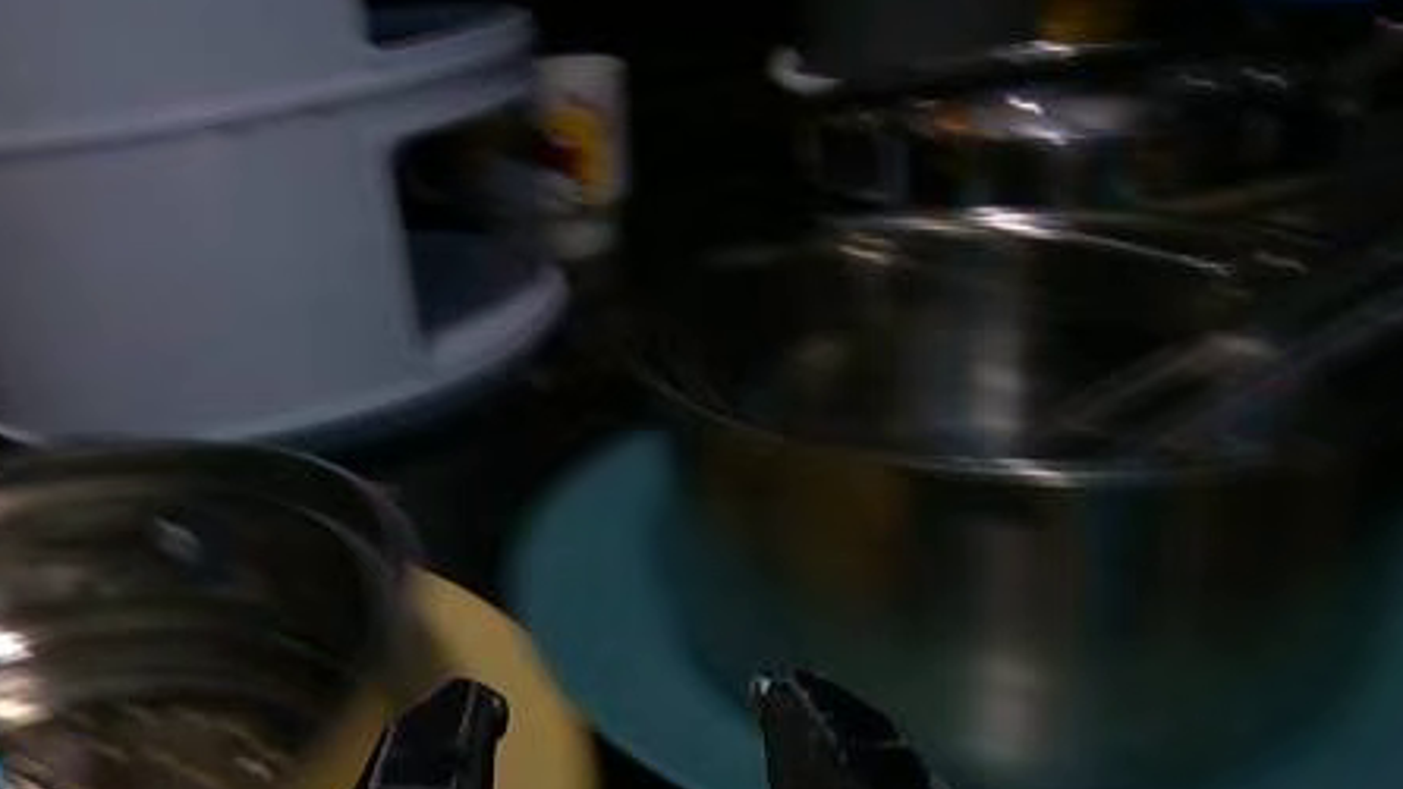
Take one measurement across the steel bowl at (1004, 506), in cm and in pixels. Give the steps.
Actual size: about 12.3 cm
Endpoints: (667, 517), (1393, 495)
Size in pixels = sqrt((1393 - 667)^2 + (517 - 495)^2) = 726 px
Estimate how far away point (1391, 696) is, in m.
0.233
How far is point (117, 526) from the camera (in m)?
0.290
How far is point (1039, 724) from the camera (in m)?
0.220
